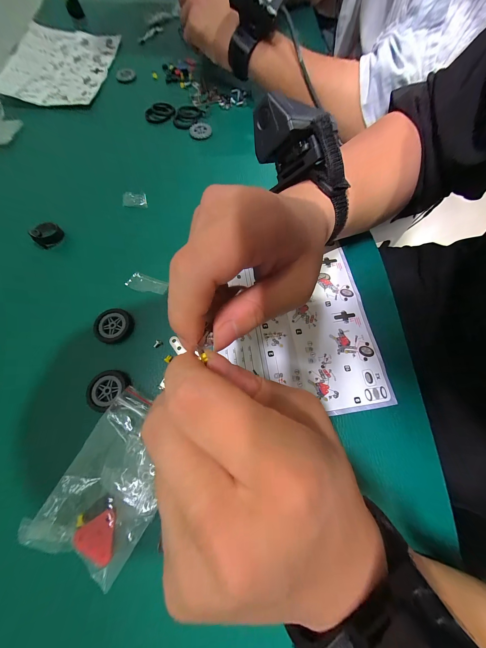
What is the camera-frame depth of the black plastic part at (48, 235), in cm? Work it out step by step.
Opposite edges: (35, 243), (59, 226)
Actual size parallel to the image plane ≈ 3.5 cm
Size in the image = √((59 - 35)² + (243 - 226)²) = 29 px
Focal length ≈ 210 px
Depth = focal length · actual size / size in the image = 210 · 3.5 / 29 = 25.3 cm
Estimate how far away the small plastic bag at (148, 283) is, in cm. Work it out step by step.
Opposite edges: (129, 279), (166, 292)
Actual size parallel to the image plane ≈ 4.5 cm
Size in the image = √((166 - 129)² + (292 - 279)²) = 39 px
Depth = focal length · actual size / size in the image = 210 · 4.5 / 39 = 24.2 cm
